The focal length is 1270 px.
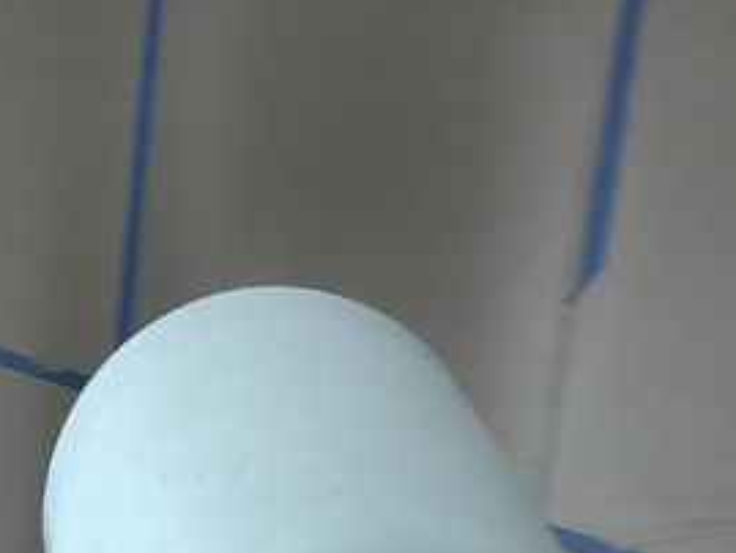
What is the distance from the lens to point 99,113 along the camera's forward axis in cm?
65.6

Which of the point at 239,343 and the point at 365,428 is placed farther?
the point at 239,343

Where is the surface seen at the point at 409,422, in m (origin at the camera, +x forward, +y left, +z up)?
(0.152, -0.005, -0.017)

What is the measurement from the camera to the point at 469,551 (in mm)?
130

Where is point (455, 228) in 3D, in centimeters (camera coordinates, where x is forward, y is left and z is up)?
(56.0, -3.8, 2.1)

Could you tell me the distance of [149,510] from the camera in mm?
146

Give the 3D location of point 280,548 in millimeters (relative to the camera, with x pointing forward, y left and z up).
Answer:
(128, 9, -27)

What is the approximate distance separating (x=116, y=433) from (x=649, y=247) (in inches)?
15.06

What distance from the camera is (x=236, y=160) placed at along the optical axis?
61.5 cm

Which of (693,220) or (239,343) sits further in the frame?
(693,220)

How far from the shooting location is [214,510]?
0.454 feet

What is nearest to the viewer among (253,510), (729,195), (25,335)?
(253,510)

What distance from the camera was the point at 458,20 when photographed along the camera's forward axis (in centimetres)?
55.1

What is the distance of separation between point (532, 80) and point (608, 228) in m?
0.069

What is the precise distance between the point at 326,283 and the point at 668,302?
15.9cm

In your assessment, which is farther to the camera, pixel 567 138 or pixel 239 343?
pixel 567 138

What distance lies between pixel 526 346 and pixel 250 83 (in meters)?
0.184

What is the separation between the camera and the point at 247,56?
1.993ft

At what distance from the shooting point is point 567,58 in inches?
20.78

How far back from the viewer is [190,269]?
25.00 inches

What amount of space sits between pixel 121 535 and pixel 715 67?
1.320ft

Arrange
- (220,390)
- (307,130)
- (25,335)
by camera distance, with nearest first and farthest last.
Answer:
(220,390), (307,130), (25,335)
